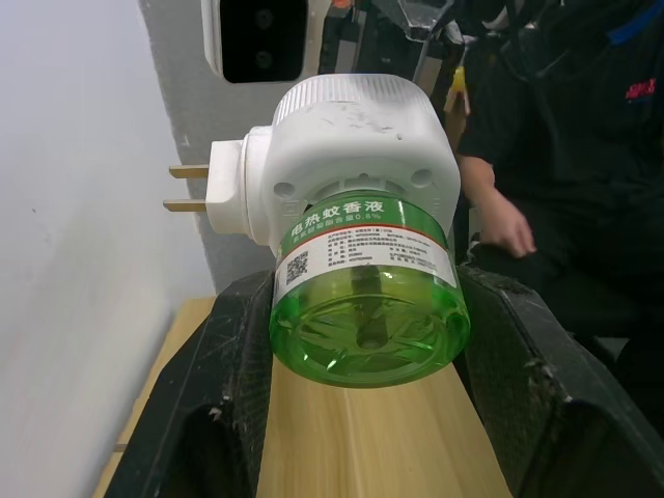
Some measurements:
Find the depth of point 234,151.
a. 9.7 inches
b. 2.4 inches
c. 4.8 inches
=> c. 4.8 inches
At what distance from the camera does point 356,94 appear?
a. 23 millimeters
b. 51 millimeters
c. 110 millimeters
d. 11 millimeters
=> c. 110 millimeters
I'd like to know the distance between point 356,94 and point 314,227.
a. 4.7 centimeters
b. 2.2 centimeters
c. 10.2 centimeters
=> a. 4.7 centimeters
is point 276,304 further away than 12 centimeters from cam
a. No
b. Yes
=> a. No
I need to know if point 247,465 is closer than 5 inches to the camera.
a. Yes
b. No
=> a. Yes
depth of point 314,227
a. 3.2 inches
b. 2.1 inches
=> a. 3.2 inches
